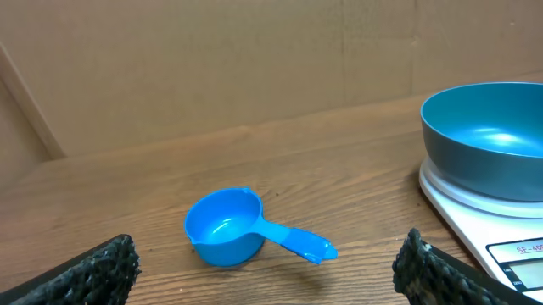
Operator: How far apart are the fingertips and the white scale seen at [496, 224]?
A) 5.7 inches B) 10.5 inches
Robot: B) 10.5 inches
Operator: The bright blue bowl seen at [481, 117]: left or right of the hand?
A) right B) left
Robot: A) right
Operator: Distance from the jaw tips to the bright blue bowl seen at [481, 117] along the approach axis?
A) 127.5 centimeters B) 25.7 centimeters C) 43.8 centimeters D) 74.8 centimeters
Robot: B) 25.7 centimeters
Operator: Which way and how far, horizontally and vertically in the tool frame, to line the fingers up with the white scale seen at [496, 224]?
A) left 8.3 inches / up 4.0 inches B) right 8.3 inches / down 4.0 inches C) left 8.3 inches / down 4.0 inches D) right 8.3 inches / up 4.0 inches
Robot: B) right 8.3 inches / down 4.0 inches
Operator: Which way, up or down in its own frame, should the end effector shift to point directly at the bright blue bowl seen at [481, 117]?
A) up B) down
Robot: B) down
